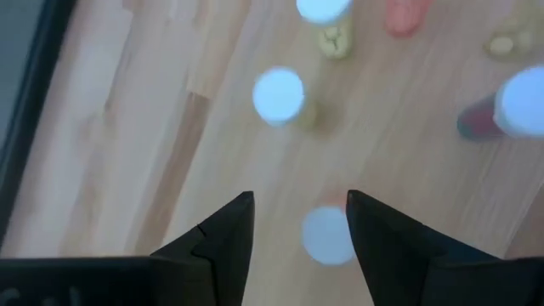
(1) If the photo were a map with north at the top, would the small white-capped bottle located at x=329, y=25 be north of the small white cap located at x=278, y=89?
Solution: Yes.
(2) If the small white cap located at x=278, y=89 were moved to the other side of the larger white cap located at x=518, y=118, which way would it travel in the picture, right or left?
Solution: Right.
(3) To grab the small white-capped bottle located at x=329, y=25 from the side while staying clear of the larger white cap located at x=518, y=118, approach from its right or left side, camera's view?
Solution: Left.
